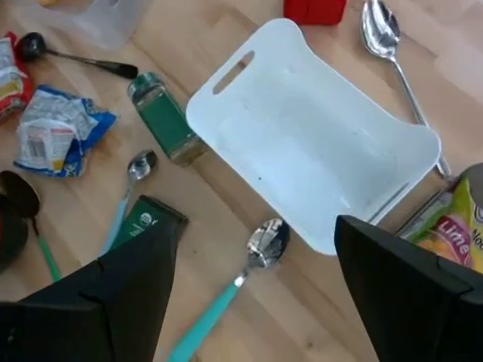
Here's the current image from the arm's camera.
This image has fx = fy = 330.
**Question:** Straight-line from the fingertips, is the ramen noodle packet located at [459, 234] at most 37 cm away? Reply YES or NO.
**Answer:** YES

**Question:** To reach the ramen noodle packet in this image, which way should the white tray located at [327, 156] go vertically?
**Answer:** down

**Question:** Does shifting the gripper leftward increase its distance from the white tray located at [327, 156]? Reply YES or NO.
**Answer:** YES

